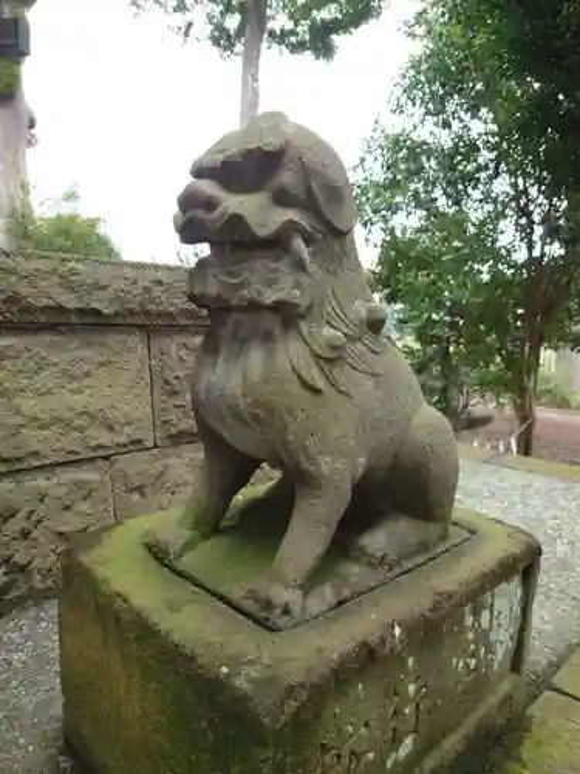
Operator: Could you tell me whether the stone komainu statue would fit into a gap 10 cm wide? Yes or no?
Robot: no
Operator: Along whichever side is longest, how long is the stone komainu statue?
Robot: 73 cm
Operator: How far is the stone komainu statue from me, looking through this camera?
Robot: 124 cm
